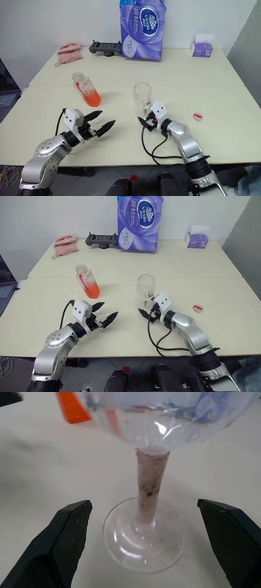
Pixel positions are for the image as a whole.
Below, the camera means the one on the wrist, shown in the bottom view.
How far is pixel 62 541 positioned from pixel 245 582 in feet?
0.237

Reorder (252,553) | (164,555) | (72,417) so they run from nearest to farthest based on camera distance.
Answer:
(252,553) → (164,555) → (72,417)

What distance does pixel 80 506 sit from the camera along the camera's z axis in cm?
8.6

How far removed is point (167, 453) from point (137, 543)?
0.261 feet

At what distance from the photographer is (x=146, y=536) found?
130 mm

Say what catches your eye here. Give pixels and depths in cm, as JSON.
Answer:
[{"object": "stem", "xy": [150, 482], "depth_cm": 8.4}]

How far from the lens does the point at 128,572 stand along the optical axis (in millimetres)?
108

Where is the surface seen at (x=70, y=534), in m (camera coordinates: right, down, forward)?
(-0.025, 0.020, 0.070)

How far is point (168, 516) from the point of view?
140 mm

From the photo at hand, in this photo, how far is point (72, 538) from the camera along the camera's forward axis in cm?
7.2

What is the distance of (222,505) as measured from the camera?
0.082m

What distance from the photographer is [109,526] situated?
0.136m

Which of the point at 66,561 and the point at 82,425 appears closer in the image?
the point at 66,561

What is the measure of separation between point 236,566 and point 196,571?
4.7cm

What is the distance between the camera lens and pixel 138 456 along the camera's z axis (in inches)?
2.97

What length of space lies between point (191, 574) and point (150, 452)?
0.283 ft

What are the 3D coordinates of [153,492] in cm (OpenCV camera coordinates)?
(1.4, 0.2, 9.1)

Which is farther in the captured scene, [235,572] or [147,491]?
[147,491]
